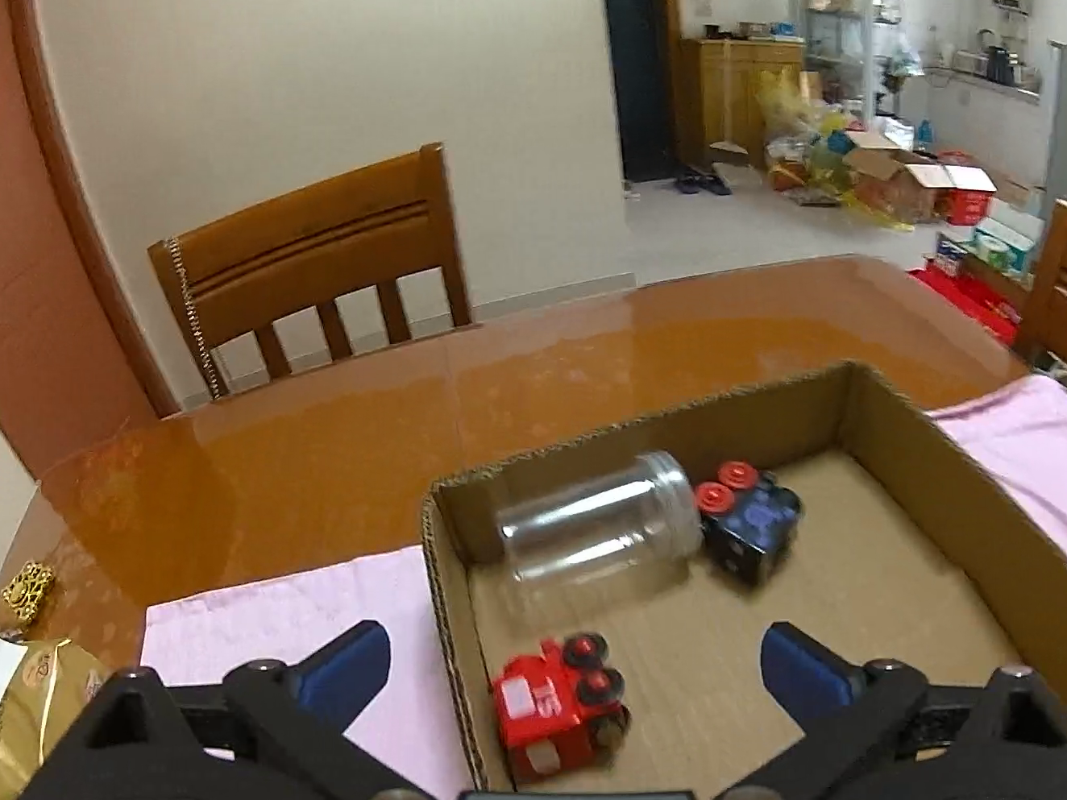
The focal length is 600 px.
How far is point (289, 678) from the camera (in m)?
0.096
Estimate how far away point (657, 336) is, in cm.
48.4
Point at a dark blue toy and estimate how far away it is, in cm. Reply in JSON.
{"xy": [753, 529], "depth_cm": 27.5}
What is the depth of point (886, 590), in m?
0.271
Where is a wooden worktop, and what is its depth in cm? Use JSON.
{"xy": [583, 380], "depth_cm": 44.7}
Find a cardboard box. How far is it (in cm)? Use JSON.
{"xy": [978, 501], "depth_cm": 24.2}
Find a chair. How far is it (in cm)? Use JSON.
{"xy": [309, 267], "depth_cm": 64.5}
